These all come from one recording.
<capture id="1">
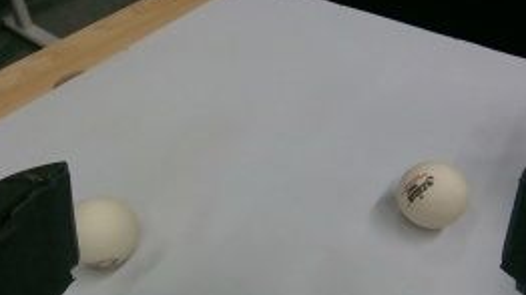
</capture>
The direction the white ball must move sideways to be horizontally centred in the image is left.
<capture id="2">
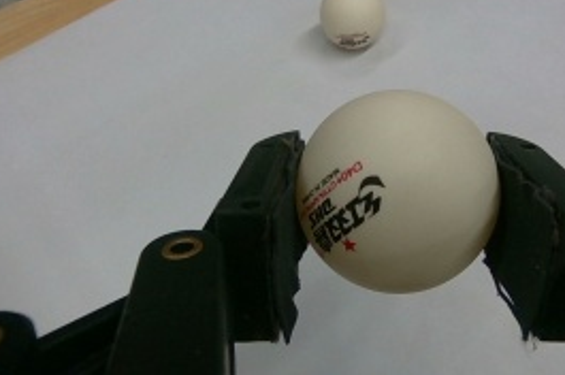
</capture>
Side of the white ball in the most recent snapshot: right.
